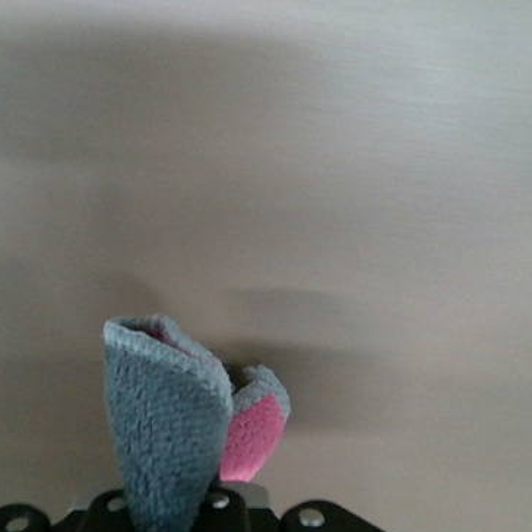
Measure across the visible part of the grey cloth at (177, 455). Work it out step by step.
Physical size ≈ 2.1 cm
Edge pixels: (119, 457), (221, 454)
Size in the image = √((221 − 119)² + (457 − 454)²) = 102 px
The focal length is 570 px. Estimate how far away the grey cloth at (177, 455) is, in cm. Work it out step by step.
Distance from the camera = focal length × physical size ÷ size in the image = 570 × 2.1 ÷ 102 = 11.7 cm
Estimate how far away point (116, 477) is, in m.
0.191
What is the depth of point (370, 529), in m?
0.105
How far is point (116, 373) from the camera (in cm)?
11.4
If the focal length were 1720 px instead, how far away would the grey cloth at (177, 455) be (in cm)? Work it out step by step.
Distance from the camera = focal length × physical size ÷ size in the image = 1720 × 2.1 ÷ 102 = 35.4 cm
